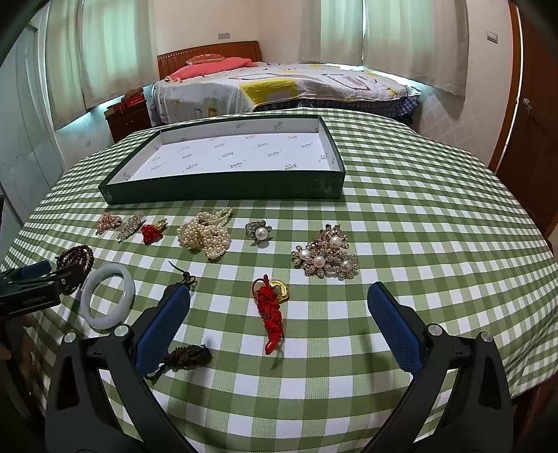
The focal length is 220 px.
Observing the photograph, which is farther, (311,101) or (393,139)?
(311,101)

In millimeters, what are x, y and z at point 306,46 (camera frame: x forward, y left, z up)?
(1635, -277, 1825)

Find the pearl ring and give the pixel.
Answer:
(258, 232)

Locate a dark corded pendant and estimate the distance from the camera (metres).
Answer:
(186,355), 0.113 metres

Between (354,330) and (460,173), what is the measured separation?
37.2 cm

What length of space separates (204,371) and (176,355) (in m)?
0.021

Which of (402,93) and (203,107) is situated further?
(402,93)

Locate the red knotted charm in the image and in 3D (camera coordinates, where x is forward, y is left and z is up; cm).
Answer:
(270, 309), at (13.7, 0.6, -5.8)

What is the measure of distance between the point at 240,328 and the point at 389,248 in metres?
0.145

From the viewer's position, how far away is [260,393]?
0.101 m

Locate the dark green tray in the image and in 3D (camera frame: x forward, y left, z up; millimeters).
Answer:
(223,190), at (230, 61, 38)

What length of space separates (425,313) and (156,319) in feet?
0.586

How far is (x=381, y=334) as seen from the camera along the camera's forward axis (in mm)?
124

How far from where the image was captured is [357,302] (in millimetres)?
145

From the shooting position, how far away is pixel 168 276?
16.6 cm

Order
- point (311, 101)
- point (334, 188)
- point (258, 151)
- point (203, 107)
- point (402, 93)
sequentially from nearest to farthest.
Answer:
point (334, 188), point (258, 151), point (311, 101), point (203, 107), point (402, 93)

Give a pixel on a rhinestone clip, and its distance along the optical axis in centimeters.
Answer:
(129, 223), 21.1 centimeters

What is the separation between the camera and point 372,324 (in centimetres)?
13.1

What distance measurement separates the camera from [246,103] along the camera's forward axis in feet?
1.905

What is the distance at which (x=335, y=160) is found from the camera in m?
0.247

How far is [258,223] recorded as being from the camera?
198mm

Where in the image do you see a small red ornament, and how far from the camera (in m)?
[152,231], 0.194 m

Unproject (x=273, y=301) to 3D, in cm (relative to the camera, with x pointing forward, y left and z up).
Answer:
(14.2, 0.4, -5.3)
